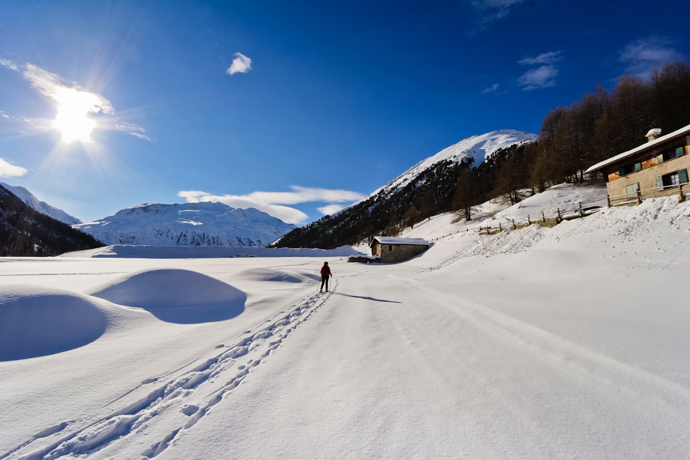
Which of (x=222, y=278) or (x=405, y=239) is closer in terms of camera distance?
(x=222, y=278)

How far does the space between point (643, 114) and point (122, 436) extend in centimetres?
5777

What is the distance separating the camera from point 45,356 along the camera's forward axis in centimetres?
482

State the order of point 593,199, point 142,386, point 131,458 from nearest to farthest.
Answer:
1. point 131,458
2. point 142,386
3. point 593,199

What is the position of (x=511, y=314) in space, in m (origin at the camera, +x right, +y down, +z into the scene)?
(4.69, 2.39, 7.69)

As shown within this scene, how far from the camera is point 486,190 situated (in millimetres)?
73062

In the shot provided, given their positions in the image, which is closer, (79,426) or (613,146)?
(79,426)

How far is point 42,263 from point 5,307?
34.3 metres

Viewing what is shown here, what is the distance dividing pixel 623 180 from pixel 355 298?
25.0 m

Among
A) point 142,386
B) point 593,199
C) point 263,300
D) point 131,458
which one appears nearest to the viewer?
point 131,458

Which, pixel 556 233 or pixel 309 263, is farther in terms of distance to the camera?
pixel 309 263

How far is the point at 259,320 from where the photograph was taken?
7.91 m

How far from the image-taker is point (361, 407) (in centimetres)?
343

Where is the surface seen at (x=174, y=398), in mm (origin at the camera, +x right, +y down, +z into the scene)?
(-2321, 2297, 3721)

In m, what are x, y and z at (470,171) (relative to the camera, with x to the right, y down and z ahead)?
(26.06, -12.07, 56.75)

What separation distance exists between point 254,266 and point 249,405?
108ft

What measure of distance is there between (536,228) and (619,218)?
26.6 ft

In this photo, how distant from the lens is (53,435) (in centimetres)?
293

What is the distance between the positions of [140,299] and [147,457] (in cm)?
766

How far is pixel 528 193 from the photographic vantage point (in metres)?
49.3

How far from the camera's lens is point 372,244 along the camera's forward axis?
157ft

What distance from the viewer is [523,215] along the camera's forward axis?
36.4m

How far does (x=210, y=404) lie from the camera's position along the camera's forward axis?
359 centimetres
